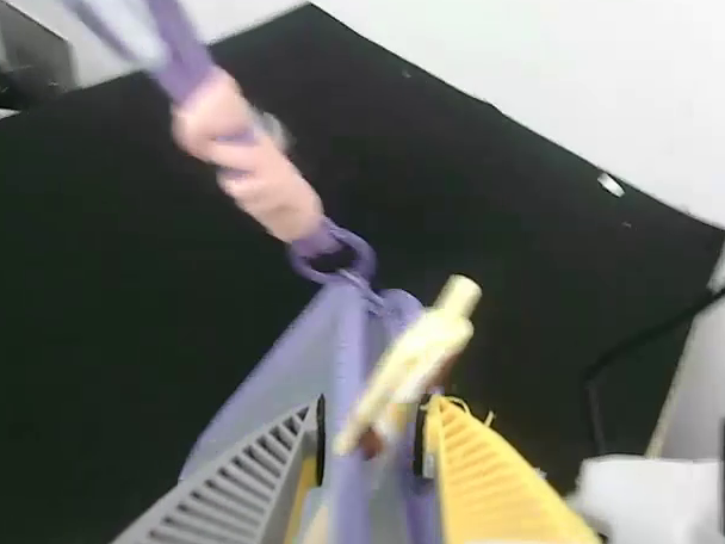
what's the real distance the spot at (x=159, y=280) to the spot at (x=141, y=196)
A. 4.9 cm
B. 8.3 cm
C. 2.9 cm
B
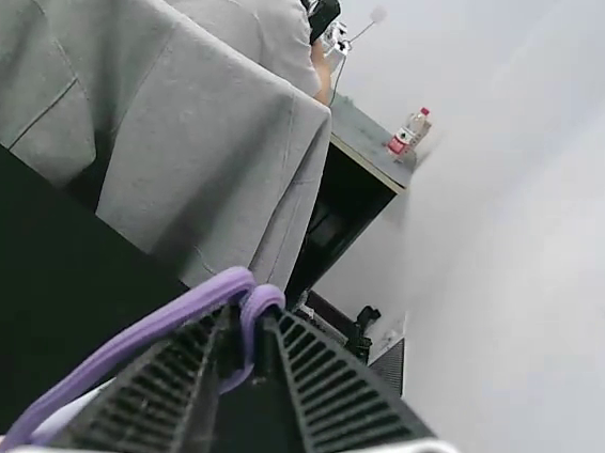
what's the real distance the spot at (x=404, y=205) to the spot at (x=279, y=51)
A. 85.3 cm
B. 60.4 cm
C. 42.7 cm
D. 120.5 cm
D
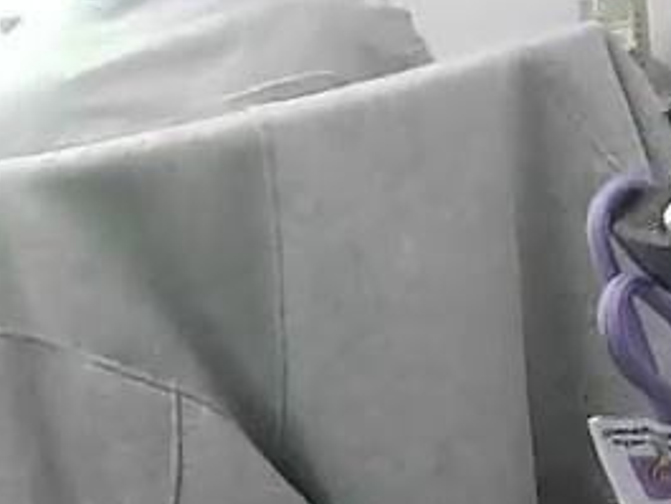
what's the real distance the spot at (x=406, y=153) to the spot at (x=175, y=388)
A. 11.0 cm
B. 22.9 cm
B
